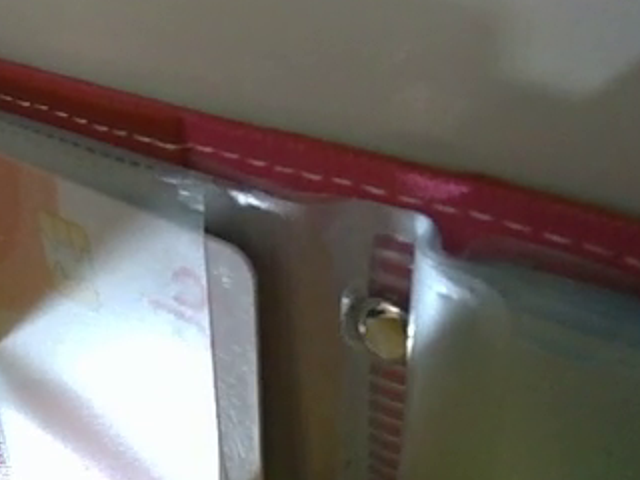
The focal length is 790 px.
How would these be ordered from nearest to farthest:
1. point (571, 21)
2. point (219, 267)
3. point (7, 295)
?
point (571, 21)
point (219, 267)
point (7, 295)

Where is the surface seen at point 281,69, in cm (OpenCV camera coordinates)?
(-0.3, -1.5, 6.8)

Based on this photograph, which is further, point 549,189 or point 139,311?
point 139,311

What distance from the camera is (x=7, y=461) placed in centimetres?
13.1

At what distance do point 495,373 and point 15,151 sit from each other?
5.8 cm

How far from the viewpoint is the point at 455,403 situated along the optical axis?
0.07m

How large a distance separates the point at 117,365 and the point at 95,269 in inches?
0.55

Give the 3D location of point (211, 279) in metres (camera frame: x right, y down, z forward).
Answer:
(-0.011, 0.004, 0.075)

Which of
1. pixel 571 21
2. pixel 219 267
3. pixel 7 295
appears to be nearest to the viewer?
pixel 571 21

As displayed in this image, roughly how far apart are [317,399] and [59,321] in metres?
0.04

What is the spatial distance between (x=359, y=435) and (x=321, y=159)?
2.7 centimetres

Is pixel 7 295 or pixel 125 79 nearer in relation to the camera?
pixel 125 79

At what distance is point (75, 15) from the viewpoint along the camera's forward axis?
78mm

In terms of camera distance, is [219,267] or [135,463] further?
[135,463]

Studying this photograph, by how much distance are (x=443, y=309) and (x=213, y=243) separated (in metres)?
0.02

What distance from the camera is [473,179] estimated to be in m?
0.06

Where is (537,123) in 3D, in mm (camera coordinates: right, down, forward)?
(15, -8, 58)

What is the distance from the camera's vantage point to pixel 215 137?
73 millimetres

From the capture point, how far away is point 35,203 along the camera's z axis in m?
0.09

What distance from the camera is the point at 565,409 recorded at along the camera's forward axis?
0.06m

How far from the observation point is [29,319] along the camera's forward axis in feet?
0.33

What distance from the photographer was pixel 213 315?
0.08 metres
